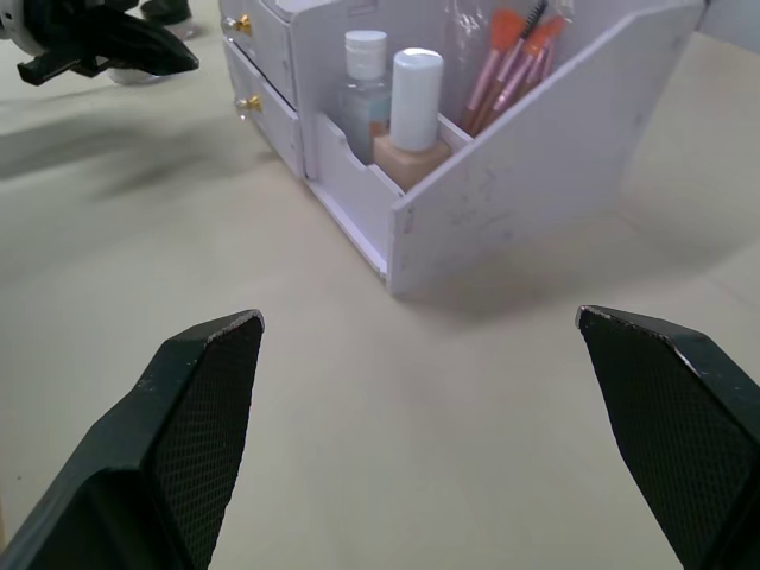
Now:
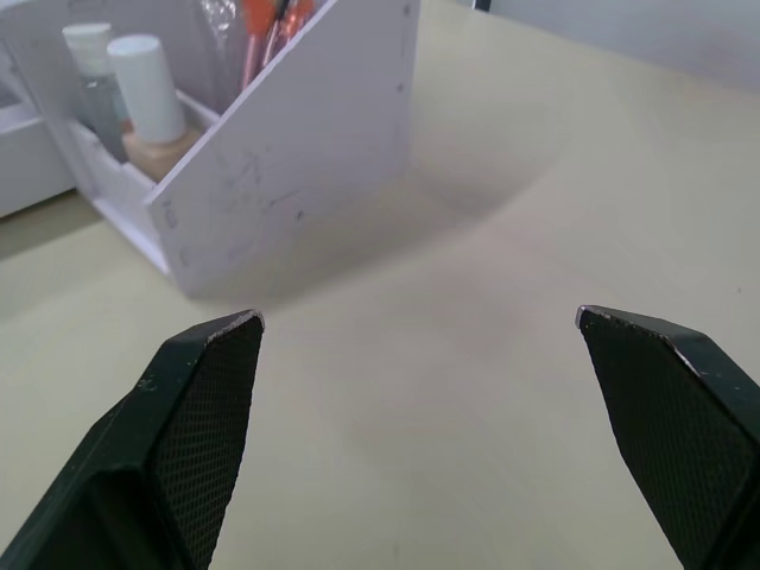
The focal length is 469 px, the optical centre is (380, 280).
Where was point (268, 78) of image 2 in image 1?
[531, 105]
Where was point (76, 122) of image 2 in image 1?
[325, 117]
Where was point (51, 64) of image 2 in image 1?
[318, 62]
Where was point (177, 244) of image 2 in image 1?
[404, 248]
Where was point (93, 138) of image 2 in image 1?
[341, 134]
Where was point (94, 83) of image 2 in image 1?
[354, 85]
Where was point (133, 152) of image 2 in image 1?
[381, 155]
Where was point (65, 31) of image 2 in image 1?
[348, 35]
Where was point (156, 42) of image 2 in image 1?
[440, 59]
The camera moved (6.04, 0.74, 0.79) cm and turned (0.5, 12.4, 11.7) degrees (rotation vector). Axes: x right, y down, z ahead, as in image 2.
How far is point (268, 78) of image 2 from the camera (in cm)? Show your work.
Same point in image 1: (531, 105)
Lens distortion: small
Without the rotation = (531, 105) rotated by (-0.5, -12.4, -11.7) degrees = (389, 100)
Shift in x = 389 − 268 = 121 px
Pixels from centre = 389 − 380 = 9 px
Depth = (focal length × move right − pixels from centre × move ahead) ÷ shift = (469 × 6.04 − 9 × 0.79) ÷ 121 = (2832.76 − 7.11) ÷ 121 = 2825.65 ÷ 121 = 23.4 cm
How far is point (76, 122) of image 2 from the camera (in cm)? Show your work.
Same point in image 1: (325, 117)
Lens distortion: small
Without the rotation = (325, 117) rotated by (-0.5, -12.4, -11.7) degrees = (185, 138)
Shift in x = 185 − 76 = 109 px
Pixels from centre = 185 − 380 = -195 px
Depth = (focal length × move right − pixels from centre × move ahead) ÷ shift = (469 × 6.04 − (-195) × 0.79) ÷ 109 = (2832.76 − (-154.05)) ÷ 109 = 2986.81 ÷ 109 = 27.4 cm
